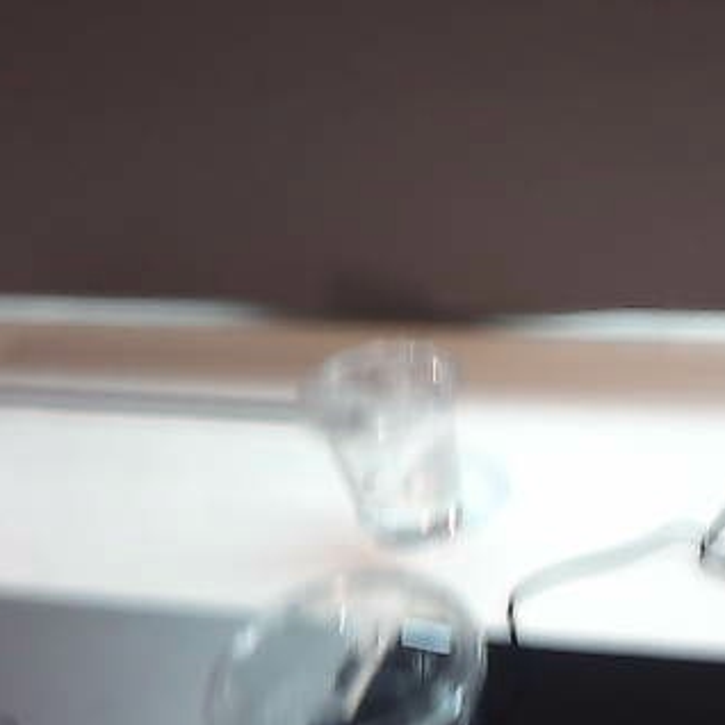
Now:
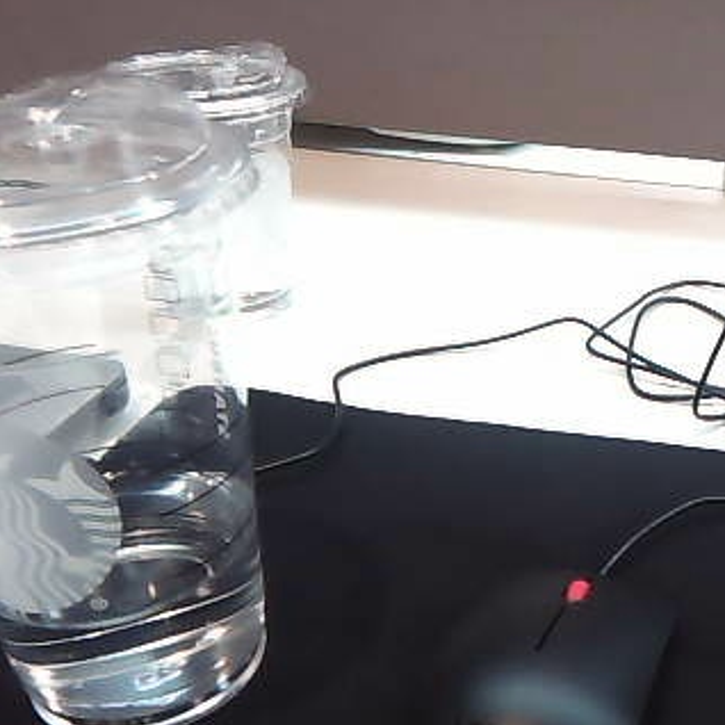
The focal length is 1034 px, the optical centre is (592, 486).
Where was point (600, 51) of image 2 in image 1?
[687, 248]
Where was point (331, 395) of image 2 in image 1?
[508, 632]
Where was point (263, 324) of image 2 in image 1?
[444, 549]
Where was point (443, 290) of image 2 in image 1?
[578, 498]
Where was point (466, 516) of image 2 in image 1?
out of view
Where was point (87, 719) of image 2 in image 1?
out of view
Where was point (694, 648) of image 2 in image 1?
out of view
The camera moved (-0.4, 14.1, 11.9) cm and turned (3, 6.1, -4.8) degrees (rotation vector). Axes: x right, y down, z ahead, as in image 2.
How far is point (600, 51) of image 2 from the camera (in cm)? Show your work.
Match in image 1: (687, 248)
Lens distortion: small
With the camera's turn undone = (687, 248) rotated by (-3, -6.1, 4.8) degrees = (593, 309)
Shift in y = 309 - 51 = 258 px
Pixels from centre = 309 - 486 = -177 px
Depth = (focal length · move down - pixels from centre · move ahead) / shift = (1034 · 14.1 - (-177) · 11.9) / 258 = (14579.4 - (-2106.3)) / 258 = 16685.7 / 258 = 64.7 cm
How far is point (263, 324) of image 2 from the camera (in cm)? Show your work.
Match in image 1: (444, 549)
Lens distortion: small
With the camera's turn undone = (444, 549) rotated by (-3, -6.1, 4.8) degrees = (321, 588)
Shift in y = 588 - 324 = 264 px
Pixels from centre = 588 - 486 = 102 px
Depth = (focal length · move down - pixels from centre · move ahead) / shift = (1034 · 14.1 - 102 · 11.9) / 264 = (14579.4 - 1213.8) / 264 = 13365.6 / 264 = 50.6 cm
